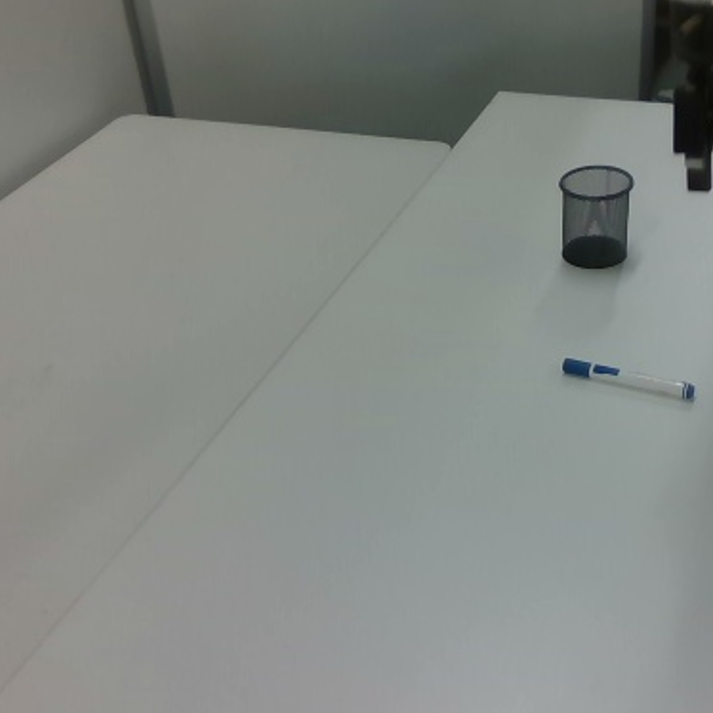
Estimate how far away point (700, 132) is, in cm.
101.6
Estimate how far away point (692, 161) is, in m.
1.05
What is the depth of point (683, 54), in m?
1.02
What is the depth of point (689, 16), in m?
1.00
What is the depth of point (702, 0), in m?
0.99
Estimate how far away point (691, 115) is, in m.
1.02
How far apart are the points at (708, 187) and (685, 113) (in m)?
0.08
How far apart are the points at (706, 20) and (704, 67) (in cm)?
4.1
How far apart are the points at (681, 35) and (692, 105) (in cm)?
6.5
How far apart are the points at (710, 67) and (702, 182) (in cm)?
10.1
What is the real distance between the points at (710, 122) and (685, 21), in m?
0.09
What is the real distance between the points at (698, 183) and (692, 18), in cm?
14.6
